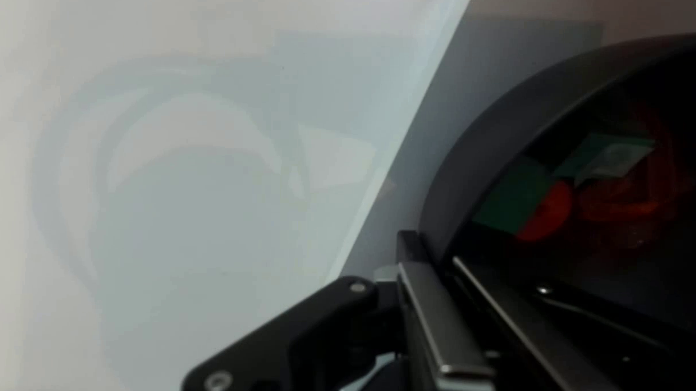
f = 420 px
the spot at <485, 372> z distance from camera: 0.088 m
distance camera to the spot at <367, 130>: 0.253 m
which nearer the spot at <558, 104> or the spot at <643, 200>: The spot at <558, 104>
proximity winner the spot at <471, 38> vs the spot at <211, 212>: The spot at <471, 38>
the spot at <643, 200> / the spot at <485, 372> distance: 0.158 m
the spot at <400, 77> distance from lens: 0.241 m
